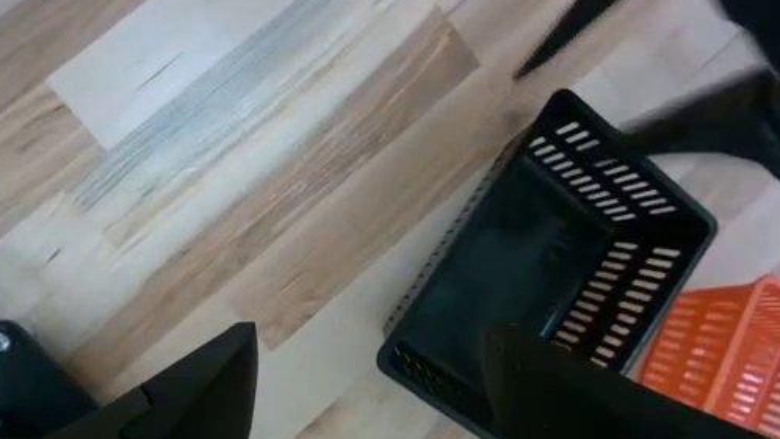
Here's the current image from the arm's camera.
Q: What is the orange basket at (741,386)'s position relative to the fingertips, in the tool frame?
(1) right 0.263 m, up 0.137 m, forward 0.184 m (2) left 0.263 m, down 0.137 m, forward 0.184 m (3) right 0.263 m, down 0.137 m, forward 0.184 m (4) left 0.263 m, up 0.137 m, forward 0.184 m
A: 3
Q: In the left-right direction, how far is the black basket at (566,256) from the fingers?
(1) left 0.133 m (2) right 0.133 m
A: 2
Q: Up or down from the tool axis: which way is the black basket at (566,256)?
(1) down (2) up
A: 1
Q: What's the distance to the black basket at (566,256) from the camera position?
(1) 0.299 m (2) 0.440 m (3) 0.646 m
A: 1
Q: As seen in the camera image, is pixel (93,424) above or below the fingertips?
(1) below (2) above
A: 1
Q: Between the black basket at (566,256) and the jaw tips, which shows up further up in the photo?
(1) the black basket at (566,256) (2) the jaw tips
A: 1
